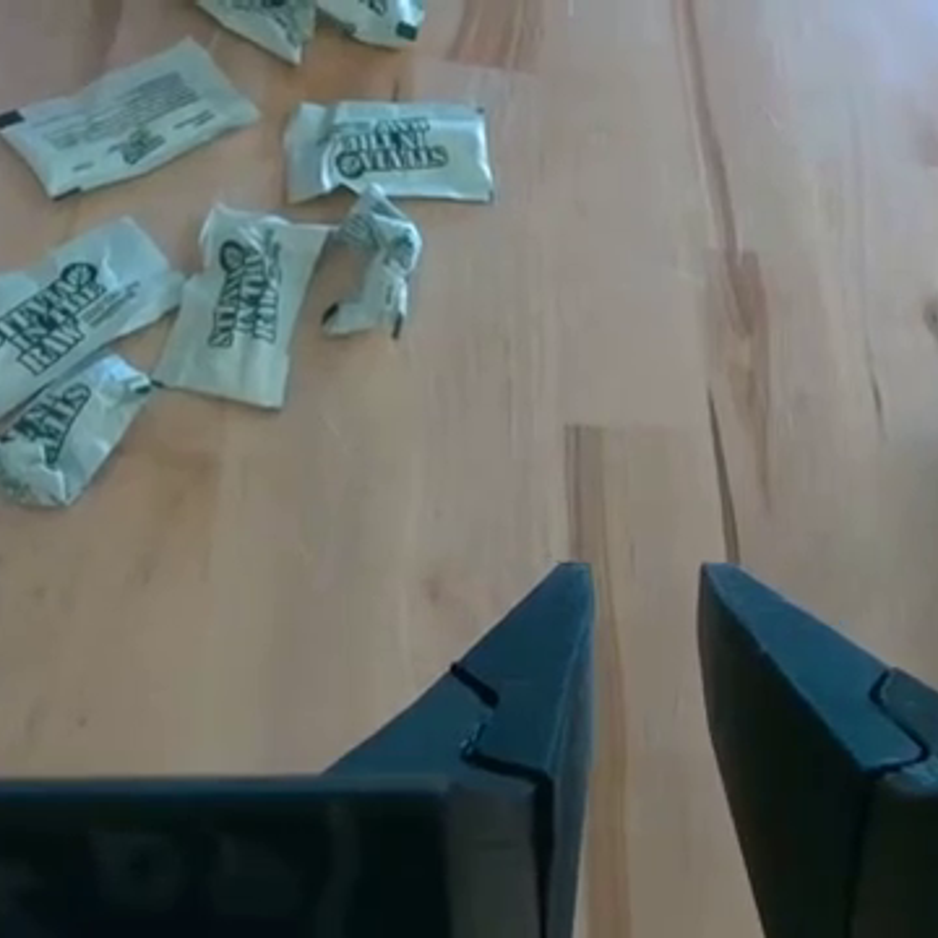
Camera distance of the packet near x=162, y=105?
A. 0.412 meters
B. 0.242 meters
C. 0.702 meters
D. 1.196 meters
B. 0.242 meters
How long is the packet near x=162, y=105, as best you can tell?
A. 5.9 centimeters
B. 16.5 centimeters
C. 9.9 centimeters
A. 5.9 centimeters
